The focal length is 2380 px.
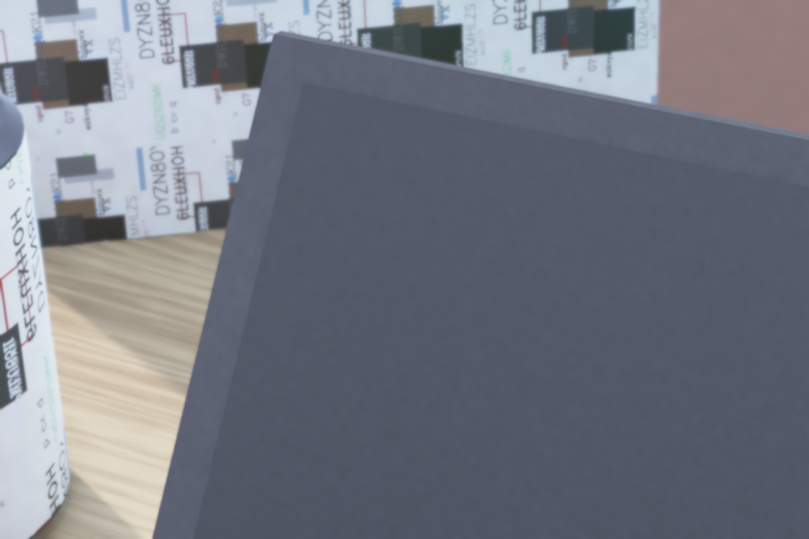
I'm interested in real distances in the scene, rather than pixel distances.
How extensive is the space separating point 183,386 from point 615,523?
261mm

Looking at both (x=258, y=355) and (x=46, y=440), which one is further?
(x=46, y=440)

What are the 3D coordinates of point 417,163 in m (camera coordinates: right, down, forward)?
(0.002, -0.020, 0.440)

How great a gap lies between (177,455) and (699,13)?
2.270 ft

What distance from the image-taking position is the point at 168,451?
632 millimetres

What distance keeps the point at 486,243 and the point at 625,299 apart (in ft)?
0.094

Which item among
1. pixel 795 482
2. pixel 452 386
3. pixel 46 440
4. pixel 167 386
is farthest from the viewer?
pixel 167 386

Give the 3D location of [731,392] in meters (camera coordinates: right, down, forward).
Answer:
(0.057, 0.021, 0.411)

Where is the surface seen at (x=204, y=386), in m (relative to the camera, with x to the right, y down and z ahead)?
(-0.038, 0.022, 0.454)

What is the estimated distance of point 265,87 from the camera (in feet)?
1.492

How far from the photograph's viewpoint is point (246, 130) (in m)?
0.717

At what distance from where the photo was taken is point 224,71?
70.6 centimetres

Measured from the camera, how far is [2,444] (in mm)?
575

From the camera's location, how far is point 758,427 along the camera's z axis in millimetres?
409

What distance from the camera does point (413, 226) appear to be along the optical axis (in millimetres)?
439

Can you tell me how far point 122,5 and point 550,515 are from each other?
31.3cm

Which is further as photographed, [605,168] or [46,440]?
[46,440]

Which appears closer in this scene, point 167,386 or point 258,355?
point 258,355

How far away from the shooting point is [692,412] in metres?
0.414

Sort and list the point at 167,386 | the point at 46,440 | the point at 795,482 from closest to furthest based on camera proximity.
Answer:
the point at 795,482 → the point at 46,440 → the point at 167,386

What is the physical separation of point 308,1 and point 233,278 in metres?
0.258

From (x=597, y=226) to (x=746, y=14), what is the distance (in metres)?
0.689

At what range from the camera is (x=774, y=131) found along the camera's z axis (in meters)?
0.413
